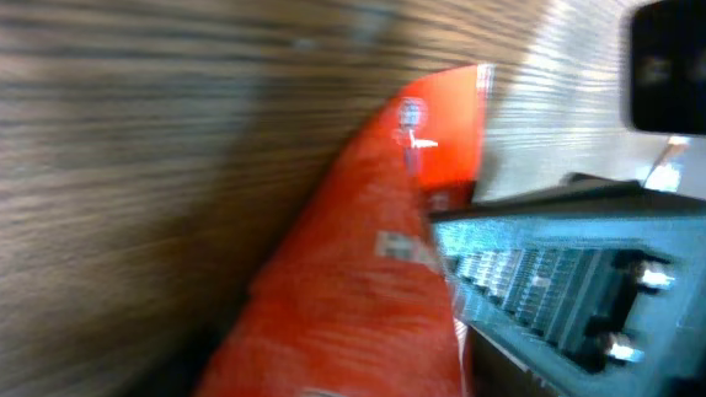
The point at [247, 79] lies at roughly 7.3 cm from the camera.
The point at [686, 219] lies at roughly 9.7 cm from the camera.
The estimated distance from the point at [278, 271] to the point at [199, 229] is 1.8 cm.
